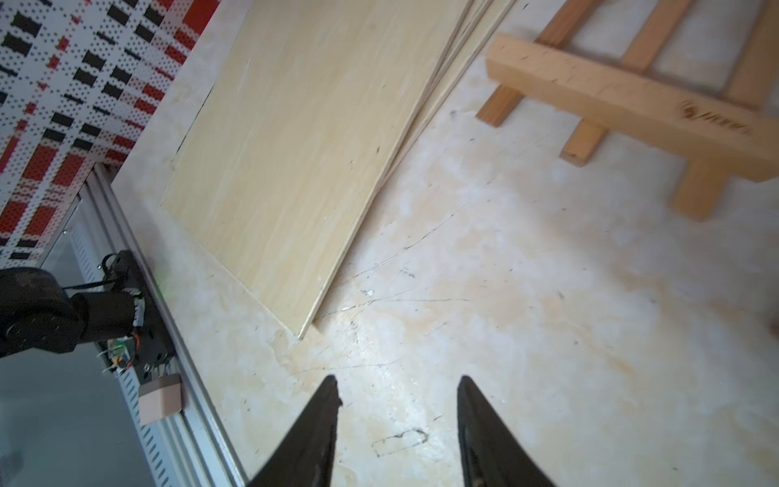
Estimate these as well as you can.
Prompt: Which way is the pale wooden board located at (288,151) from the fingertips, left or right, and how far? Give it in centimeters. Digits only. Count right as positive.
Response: -12.5

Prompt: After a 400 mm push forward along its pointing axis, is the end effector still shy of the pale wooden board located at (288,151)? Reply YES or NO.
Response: NO

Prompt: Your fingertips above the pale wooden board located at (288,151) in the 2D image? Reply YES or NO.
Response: NO

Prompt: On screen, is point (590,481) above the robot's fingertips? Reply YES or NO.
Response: NO

